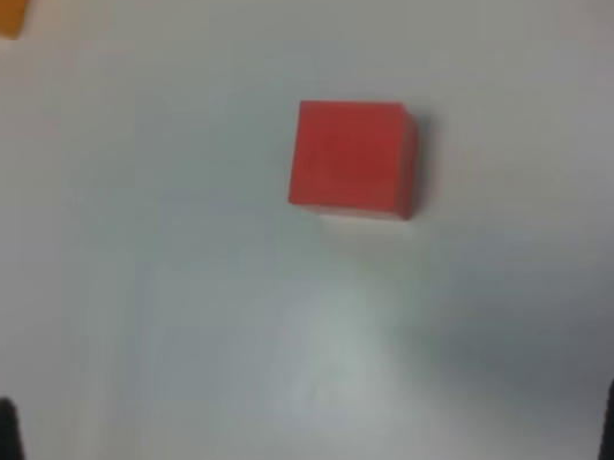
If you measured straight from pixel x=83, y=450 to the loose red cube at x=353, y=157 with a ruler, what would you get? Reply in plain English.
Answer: Going straight from pixel x=83, y=450 to the loose red cube at x=353, y=157 covers 0.180m.
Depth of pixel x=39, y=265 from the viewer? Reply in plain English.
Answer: From the lens, pixel x=39, y=265 is about 0.330m away.
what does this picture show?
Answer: a red block sits on a smooth pale surface, with a bit of something orange in the top left corner and dark shapes at the lower edges.
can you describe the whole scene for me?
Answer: it's a slightly blurry view looking down at a pale grey surface with soft shadows and reflections. a red block sits a little above the middle, and part of an orange object pokes in at the top left. dark shapes, probably the gripper's fingers, show at the lower left and right edges.
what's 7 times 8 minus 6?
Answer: it's 50.
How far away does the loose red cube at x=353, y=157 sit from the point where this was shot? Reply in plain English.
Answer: The loose red cube at x=353, y=157 has a depth from the camera of 0.260m.
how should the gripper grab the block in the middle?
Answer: from above, squeezing two opposite sides
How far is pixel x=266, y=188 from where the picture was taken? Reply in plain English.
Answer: In this image, the depth of pixel x=266, y=188 is roughly 0.299m.
